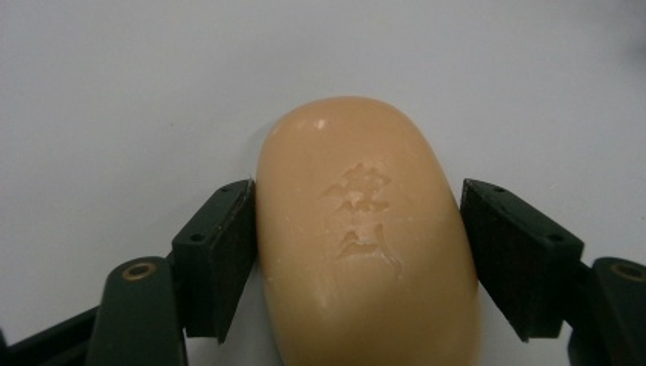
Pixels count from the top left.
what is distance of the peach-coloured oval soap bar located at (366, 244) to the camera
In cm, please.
7.4

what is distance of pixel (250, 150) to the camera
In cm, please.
12.1

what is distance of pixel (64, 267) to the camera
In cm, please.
10.3

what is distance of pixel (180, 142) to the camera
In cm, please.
12.2

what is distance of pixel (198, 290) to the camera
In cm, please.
6.6

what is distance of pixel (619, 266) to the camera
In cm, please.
6.2

